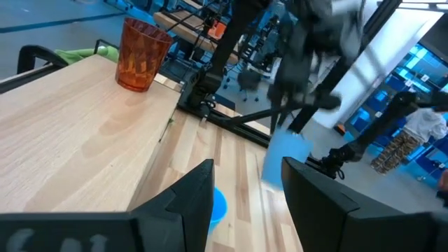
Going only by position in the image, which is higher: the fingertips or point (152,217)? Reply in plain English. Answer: The fingertips are higher in the image.
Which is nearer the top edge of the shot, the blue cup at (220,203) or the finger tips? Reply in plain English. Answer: The finger tips are closer to the top edge than the blue cup at (220,203).
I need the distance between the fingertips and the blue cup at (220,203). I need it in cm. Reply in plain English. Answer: 32.6 centimetres from the fingertips.
